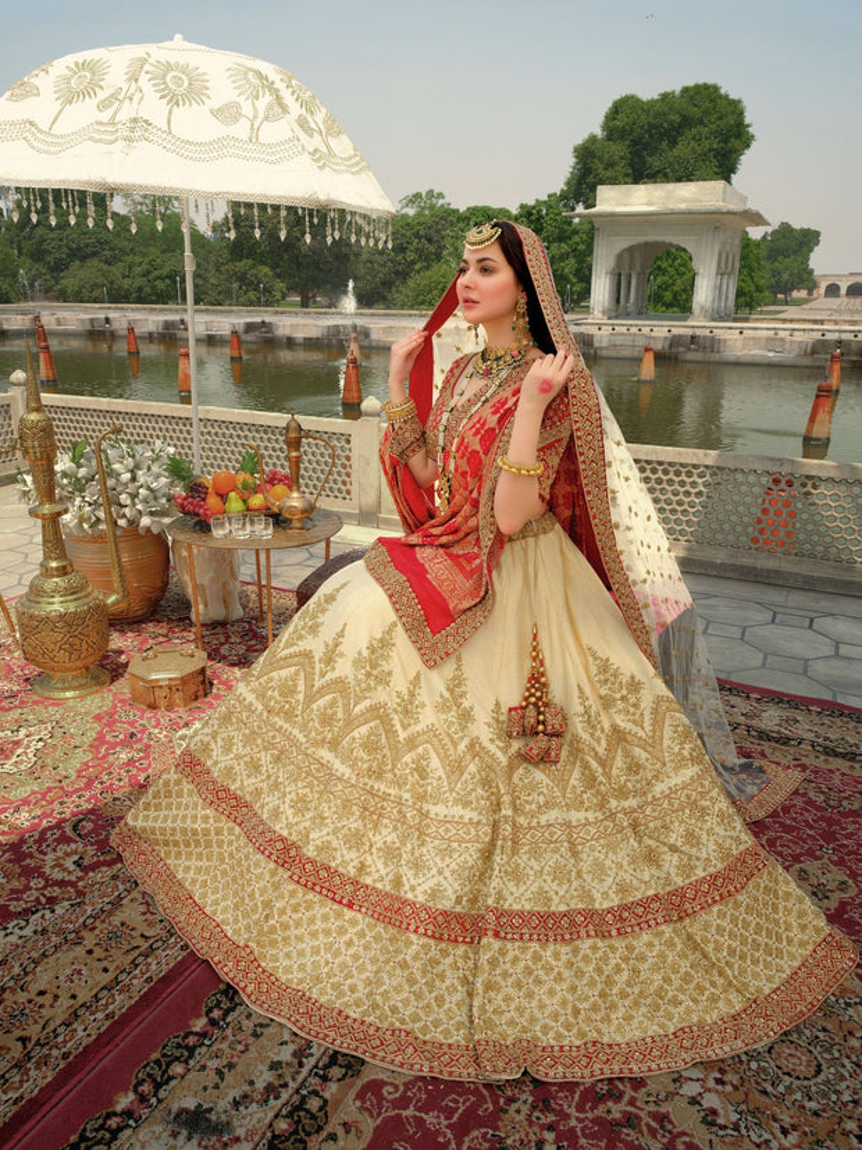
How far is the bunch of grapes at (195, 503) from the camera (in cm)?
434.4
